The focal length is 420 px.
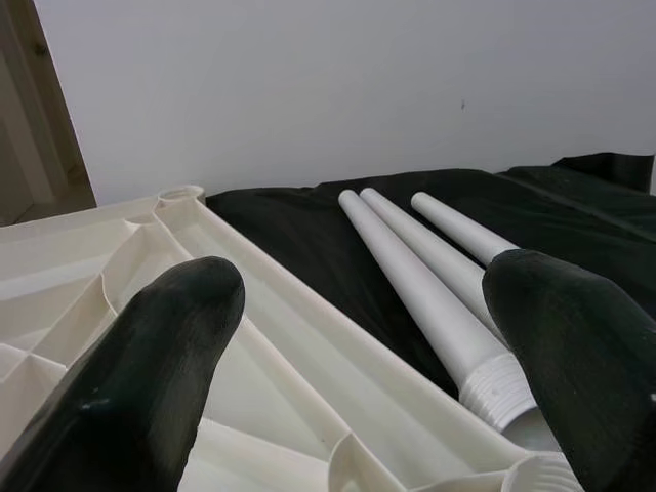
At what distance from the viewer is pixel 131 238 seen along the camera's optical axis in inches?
16.31

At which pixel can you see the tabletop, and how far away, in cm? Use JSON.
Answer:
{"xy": [123, 276], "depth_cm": 36.3}

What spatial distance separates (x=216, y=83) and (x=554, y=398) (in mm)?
547

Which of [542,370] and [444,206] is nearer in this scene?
[542,370]

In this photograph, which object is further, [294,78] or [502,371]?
[294,78]

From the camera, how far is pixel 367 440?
21.5cm

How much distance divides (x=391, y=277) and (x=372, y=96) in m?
0.341

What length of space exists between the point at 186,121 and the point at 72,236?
20.4 cm

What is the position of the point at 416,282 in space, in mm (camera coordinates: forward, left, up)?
(330, -67, -29)

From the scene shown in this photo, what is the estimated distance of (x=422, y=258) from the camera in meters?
0.390

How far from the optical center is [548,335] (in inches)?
3.01

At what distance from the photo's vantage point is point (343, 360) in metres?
0.263

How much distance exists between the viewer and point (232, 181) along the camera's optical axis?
1.942 feet

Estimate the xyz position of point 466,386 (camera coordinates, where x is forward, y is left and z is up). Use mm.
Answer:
(222, -72, -75)

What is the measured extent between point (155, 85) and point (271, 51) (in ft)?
0.495

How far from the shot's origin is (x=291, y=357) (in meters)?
0.272

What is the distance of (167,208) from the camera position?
491 mm

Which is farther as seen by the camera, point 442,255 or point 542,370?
point 442,255
